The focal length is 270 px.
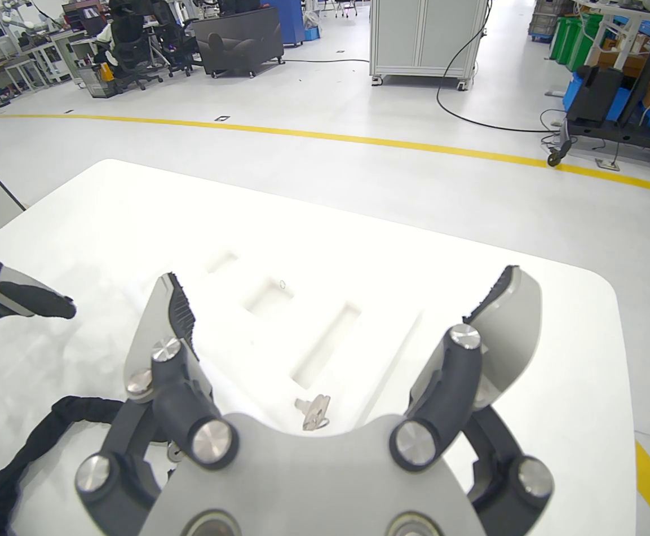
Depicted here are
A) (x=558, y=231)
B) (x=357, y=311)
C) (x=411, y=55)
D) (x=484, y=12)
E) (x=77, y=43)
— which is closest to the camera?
(x=357, y=311)

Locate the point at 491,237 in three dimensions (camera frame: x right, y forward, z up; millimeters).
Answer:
(749, 1212, 136)

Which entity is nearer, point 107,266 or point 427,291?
point 427,291

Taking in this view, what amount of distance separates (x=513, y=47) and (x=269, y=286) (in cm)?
512.4

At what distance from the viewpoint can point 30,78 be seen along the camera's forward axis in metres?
4.392

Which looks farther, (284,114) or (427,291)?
(284,114)

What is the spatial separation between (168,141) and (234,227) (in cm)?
248.9

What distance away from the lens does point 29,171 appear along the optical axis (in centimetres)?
228.0

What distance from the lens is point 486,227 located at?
125.1cm

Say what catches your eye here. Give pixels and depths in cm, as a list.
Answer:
- key [313, 413]: 21.9 cm
- foam tray [256, 286]: 31.5 cm

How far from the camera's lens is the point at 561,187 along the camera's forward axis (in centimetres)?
139.4

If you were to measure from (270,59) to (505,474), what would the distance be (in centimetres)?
445.8

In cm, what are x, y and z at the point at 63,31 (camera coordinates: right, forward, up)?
(-456.6, 402.8, 412.3)

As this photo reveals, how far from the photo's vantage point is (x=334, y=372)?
0.241m

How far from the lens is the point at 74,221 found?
19.08 inches

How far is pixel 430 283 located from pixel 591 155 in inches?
83.87

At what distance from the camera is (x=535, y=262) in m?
0.333

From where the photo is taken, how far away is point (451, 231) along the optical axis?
1.256 meters
